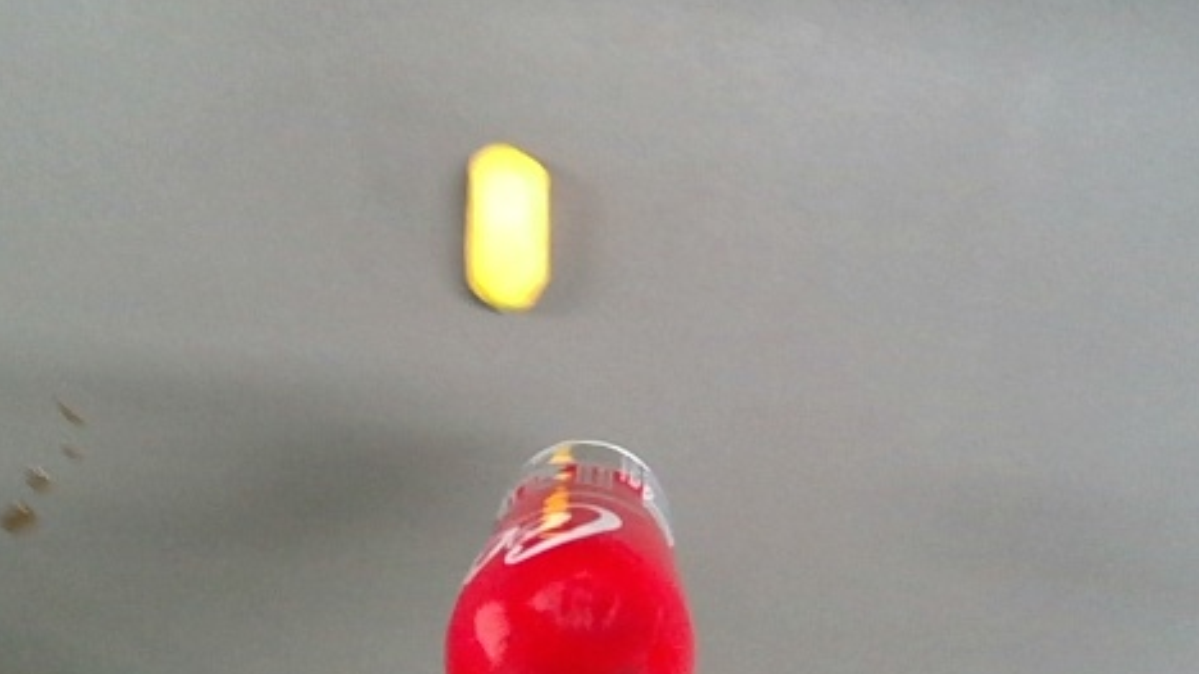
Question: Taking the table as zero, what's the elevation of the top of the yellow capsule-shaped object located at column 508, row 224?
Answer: 43 millimeters

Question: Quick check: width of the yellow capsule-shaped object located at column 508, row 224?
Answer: 41 millimeters

